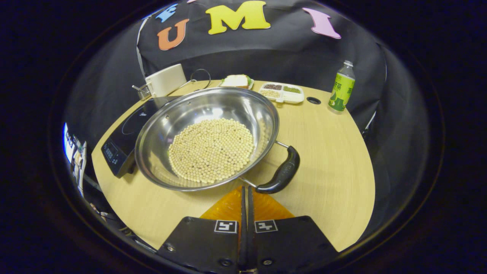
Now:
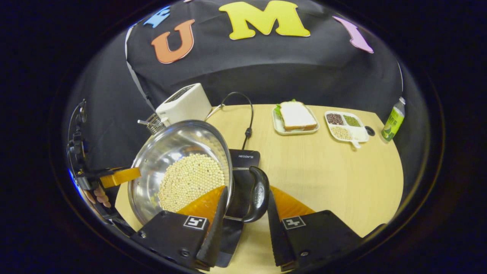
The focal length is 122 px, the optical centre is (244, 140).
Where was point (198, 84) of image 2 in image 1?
[179, 64]
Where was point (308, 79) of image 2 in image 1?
[265, 61]
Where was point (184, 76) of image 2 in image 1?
[173, 59]
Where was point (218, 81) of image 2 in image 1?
[195, 63]
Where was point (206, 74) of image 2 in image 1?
[188, 58]
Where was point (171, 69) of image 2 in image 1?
[166, 54]
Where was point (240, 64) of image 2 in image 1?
[212, 51]
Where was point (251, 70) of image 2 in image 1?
[219, 55]
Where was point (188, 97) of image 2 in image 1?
[169, 72]
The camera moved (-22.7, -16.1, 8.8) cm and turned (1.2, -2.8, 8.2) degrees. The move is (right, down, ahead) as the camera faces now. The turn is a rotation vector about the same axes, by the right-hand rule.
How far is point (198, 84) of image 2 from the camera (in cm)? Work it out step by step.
Match in image 1: (179, 64)
Lens distortion: too large to triangulate
Estimated depth ≈ 44.2 cm
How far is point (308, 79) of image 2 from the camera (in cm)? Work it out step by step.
Match in image 1: (265, 61)
Lens distortion: too large to triangulate
Estimated depth ≈ 44.5 cm
